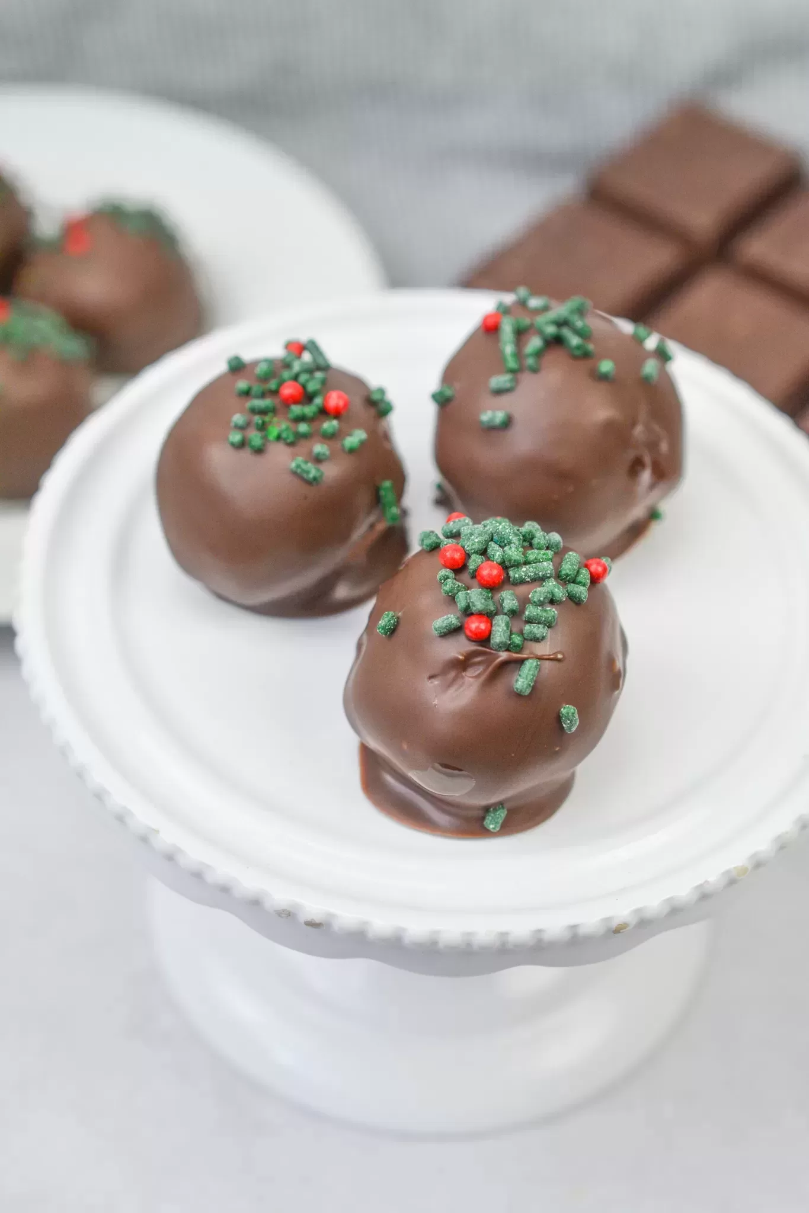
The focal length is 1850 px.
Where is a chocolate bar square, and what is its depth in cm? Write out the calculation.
Position in the image: (590, 260)
Edge pixels: (480, 267), (689, 265)
Apparent span = √((689 - 480)² + (267 - 265)²) = 209 px
True span ≈ 3.6 cm
Distance = focal length × true span / apparent span = 1850 × 3.6 / 209 = 31.9 cm
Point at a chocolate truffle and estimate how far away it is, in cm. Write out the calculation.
Position in the image: (483, 679)
Edge pixels: (427, 830), (539, 526)
Apparent span = √((539 - 427)² + (830 - 526)²) = 324 px
True span ≈ 3.6 cm
Distance = focal length × true span / apparent span = 1850 × 3.6 / 324 = 20.6 cm
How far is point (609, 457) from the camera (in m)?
0.225
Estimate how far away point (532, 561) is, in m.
0.210
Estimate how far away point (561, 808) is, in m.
0.219
